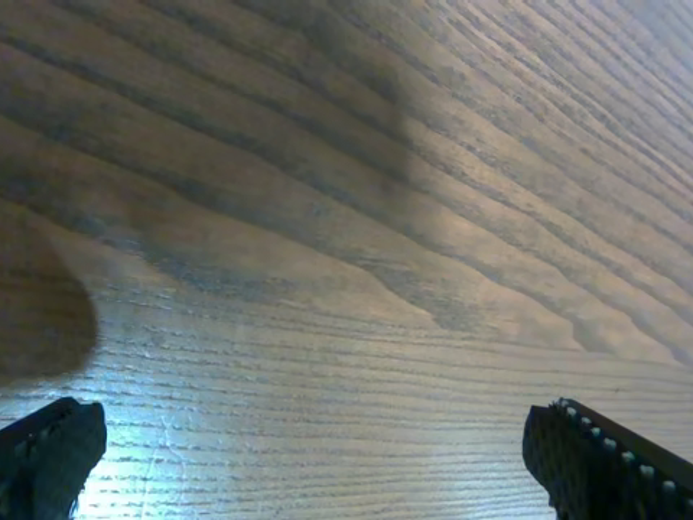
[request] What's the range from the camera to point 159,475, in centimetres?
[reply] 12.0 cm
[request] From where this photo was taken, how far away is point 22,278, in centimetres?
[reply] 9.7 cm
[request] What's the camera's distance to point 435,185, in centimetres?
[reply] 15.2 cm
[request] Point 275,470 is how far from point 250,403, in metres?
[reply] 0.024 m
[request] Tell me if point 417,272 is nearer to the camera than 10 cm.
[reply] no
